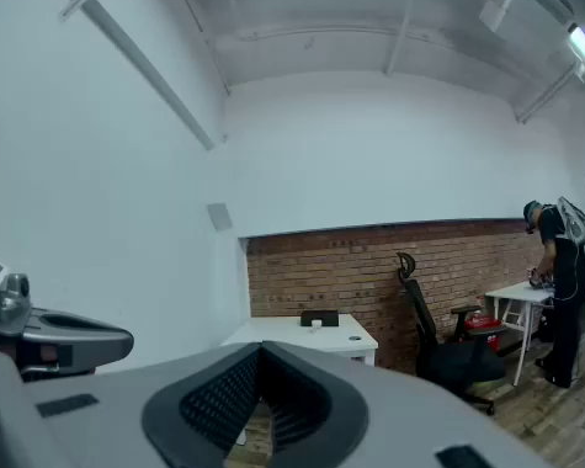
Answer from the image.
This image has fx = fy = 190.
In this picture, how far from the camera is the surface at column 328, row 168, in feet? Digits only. 4.7
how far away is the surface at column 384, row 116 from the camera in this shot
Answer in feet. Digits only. 5.0
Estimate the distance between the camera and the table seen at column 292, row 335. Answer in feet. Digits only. 3.2
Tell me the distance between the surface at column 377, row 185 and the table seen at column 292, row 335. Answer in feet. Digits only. 4.1
